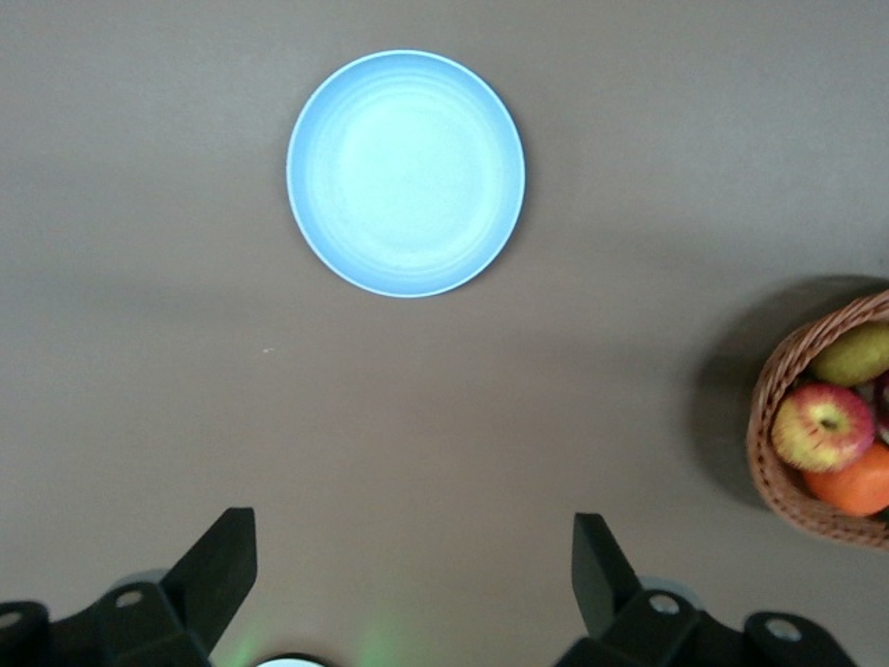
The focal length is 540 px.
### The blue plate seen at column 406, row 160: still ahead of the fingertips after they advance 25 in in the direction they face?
no

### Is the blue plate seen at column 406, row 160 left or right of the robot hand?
left

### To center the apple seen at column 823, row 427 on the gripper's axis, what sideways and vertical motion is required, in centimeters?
right 31.5 cm, down 3.3 cm

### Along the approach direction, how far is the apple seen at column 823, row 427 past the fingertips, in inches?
10.6 in

